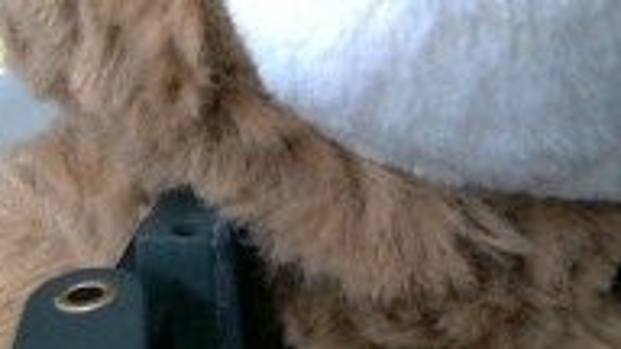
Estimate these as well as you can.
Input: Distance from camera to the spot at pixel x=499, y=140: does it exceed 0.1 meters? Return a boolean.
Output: false
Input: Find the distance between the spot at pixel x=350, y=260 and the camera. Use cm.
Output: 8 centimeters
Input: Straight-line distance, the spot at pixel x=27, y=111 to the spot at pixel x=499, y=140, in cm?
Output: 16 centimeters
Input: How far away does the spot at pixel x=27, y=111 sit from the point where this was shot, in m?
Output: 0.19 meters
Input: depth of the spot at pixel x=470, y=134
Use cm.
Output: 7 centimeters
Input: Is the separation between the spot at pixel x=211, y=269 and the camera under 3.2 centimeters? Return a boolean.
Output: false
